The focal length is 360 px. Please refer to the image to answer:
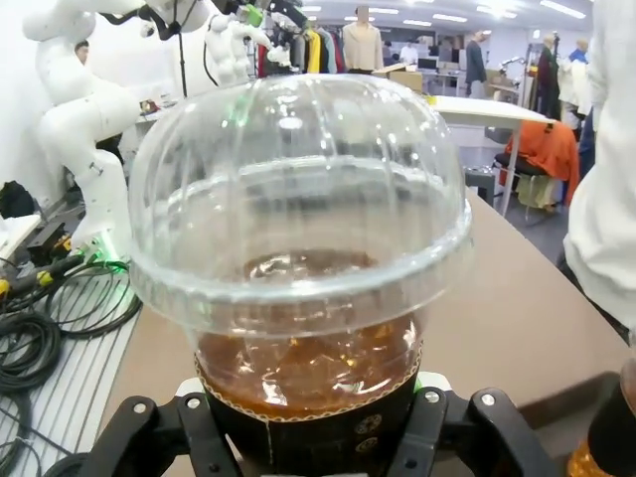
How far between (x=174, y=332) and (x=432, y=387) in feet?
1.146

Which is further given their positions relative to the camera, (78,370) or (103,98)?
(103,98)

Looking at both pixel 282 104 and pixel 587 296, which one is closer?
pixel 282 104

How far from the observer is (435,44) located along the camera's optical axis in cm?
543.0

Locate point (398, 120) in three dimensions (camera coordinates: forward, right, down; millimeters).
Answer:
(83, 20, -31)

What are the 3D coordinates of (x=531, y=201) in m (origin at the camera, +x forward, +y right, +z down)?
(2.594, 1.746, -0.388)

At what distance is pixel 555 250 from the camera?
216.1cm

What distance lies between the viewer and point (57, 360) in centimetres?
50.2

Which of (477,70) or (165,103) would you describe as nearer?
(165,103)

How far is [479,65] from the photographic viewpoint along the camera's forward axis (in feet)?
17.369

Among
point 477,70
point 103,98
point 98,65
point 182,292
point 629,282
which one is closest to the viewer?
point 182,292

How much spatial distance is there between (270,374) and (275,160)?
5.0cm

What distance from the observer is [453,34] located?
208.95 inches

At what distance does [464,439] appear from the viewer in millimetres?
90

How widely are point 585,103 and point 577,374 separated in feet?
12.937

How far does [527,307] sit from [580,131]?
3751 mm

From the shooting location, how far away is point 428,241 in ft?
0.266

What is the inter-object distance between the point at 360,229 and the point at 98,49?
9.741 ft

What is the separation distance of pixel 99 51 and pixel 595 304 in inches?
119.04

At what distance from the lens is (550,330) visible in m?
0.359

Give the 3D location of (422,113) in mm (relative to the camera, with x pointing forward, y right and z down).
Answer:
(88, 27, -36)

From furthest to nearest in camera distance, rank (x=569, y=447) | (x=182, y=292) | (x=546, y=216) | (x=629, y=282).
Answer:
1. (x=546, y=216)
2. (x=629, y=282)
3. (x=569, y=447)
4. (x=182, y=292)

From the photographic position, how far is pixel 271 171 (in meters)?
0.077
